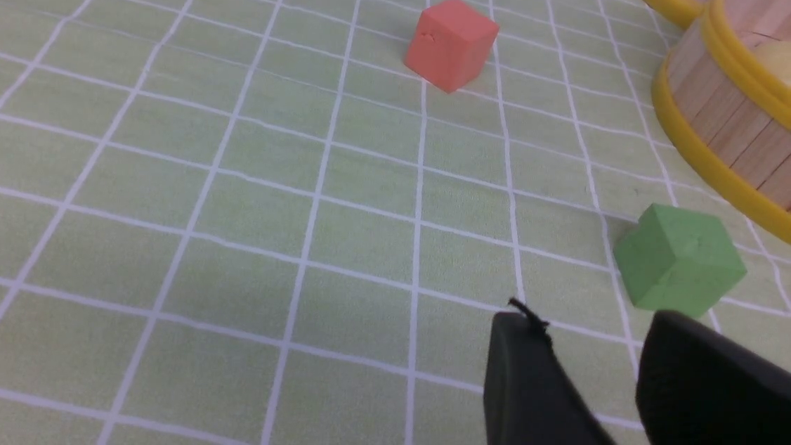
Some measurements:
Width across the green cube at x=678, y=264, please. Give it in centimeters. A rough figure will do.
The green cube at x=678, y=264: about 5 cm.
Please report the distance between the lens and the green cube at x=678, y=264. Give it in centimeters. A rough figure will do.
Roughly 27 cm from the viewpoint.
